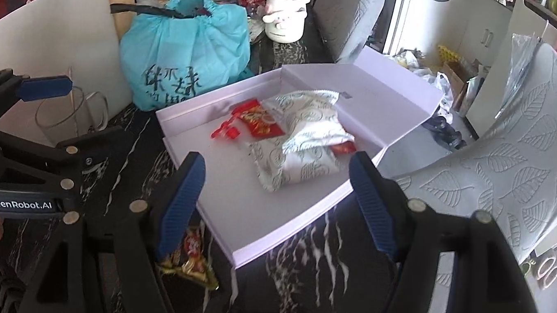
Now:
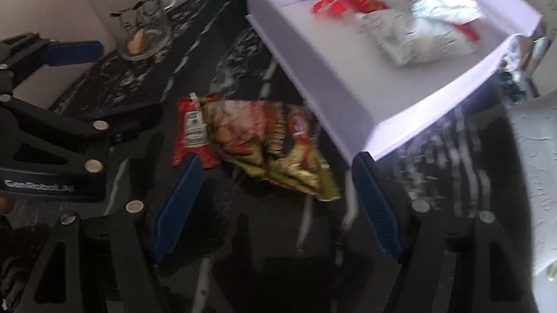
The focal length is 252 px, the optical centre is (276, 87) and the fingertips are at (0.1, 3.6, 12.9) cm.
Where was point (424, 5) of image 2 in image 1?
[293, 142]
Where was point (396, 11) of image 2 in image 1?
[274, 143]
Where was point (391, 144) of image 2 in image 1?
[260, 251]
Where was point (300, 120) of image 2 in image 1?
[192, 241]
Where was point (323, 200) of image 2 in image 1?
[210, 289]
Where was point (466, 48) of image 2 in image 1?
[334, 168]
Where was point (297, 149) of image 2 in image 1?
[190, 261]
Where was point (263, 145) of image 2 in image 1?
[171, 257]
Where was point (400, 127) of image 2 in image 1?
[264, 244]
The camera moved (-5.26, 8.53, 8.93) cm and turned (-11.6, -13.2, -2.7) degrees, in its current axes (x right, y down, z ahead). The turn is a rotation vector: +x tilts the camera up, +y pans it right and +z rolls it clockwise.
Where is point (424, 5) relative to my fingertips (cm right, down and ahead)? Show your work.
In image 1: (293, 142)
Lens distortion: too large to triangulate
Estimated depth ≈ 19.9 cm
Right of the camera ≈ 14.0 cm
Down from the camera ≈ -7.7 cm
Offset = (right, down, depth) - fingertips = (14.0, -7.7, 19.9) - (0.1, 3.6, 12.9) = (13.9, -11.3, 7.0) cm
Between the fingers? no
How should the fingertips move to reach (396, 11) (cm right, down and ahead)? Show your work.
In image 1: (274, 143)
Lens distortion: too large to triangulate
Estimated depth ≈ 22.8 cm
Right of the camera ≈ 12.2 cm
Down from the camera ≈ -7.8 cm
Offset = (right, down, depth) - fingertips = (12.2, -7.8, 22.8) - (0.1, 3.6, 12.9) = (12.1, -11.4, 9.9) cm
Between the fingers? no
